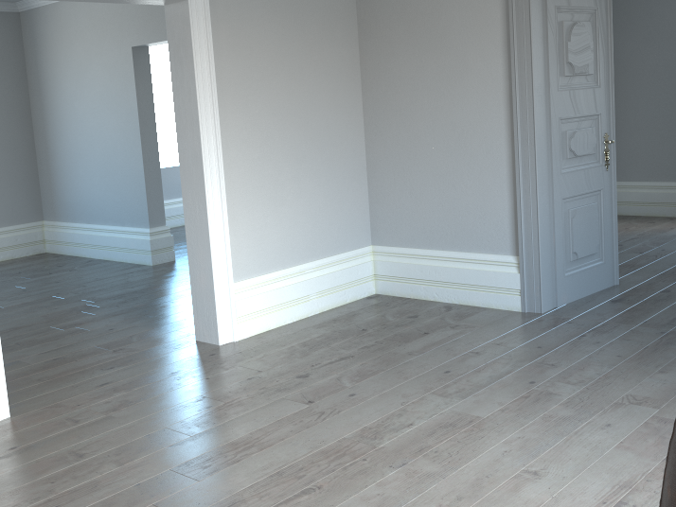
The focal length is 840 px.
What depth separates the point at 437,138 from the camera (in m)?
5.68

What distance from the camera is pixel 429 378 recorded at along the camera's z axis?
4.30 meters

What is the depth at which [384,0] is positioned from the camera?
5.75 meters

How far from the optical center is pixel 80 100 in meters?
8.36

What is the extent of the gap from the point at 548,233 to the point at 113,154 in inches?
180

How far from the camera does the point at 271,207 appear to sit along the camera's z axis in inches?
213

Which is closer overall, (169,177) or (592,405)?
(592,405)

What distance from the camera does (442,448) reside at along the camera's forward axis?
3449 millimetres

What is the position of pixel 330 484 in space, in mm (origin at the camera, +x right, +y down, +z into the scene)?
(-29, 864, 3184)

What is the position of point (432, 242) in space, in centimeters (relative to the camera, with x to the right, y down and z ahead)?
(65, -8, 586)

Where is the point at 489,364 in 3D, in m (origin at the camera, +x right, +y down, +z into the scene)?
(0.78, 0.58, 4.46)

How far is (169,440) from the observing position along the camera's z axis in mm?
3692

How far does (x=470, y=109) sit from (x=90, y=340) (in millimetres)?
2893

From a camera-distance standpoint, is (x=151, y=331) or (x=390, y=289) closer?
(x=151, y=331)

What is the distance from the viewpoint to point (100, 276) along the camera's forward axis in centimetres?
760

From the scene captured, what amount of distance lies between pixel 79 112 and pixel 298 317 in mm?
4138

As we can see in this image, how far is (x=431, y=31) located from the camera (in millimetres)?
5556

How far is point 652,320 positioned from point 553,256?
710 mm

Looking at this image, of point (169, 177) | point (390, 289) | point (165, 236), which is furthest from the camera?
point (169, 177)

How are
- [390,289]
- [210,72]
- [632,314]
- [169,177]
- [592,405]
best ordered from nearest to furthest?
1. [592,405]
2. [210,72]
3. [632,314]
4. [390,289]
5. [169,177]

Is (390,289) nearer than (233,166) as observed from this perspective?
No

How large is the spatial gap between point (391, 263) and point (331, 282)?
503mm

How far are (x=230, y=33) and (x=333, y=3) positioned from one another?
101 cm
